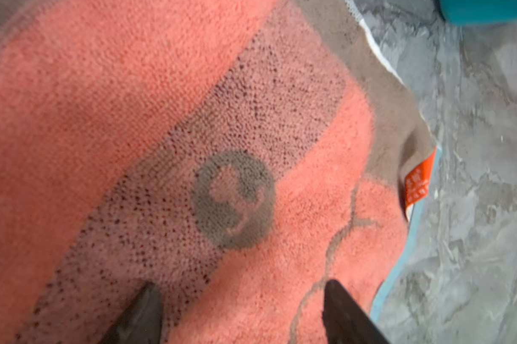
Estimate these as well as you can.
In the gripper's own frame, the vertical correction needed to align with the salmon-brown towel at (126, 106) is 0.057 metres up.
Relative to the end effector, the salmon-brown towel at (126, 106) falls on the left.
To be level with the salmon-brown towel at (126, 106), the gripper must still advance 0.017 metres.
